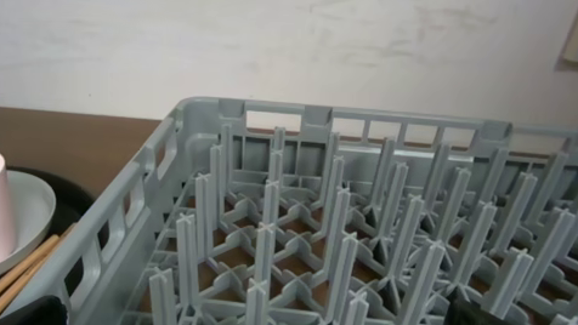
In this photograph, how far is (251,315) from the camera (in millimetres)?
214

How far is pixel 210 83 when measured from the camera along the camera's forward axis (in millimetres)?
595

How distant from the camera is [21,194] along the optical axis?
376mm

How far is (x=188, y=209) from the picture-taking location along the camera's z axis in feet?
1.26

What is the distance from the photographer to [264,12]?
0.55 metres

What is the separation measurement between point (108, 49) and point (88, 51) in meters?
0.03

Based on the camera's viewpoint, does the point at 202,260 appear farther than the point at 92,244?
Yes

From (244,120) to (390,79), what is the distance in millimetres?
255

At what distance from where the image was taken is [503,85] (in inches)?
22.79

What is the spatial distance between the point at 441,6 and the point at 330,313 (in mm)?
436

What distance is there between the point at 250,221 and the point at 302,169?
0.10m

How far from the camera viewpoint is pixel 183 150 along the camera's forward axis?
412 mm

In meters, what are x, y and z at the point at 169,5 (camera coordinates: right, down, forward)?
(-0.170, -0.222, 0.547)

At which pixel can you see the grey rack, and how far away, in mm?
[231, 120], 434 mm

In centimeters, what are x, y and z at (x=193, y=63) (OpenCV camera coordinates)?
(-14.4, -14.8, 58.3)

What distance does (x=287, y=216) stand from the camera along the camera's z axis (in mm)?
381

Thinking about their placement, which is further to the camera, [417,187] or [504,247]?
[417,187]

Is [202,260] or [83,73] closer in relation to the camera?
[202,260]
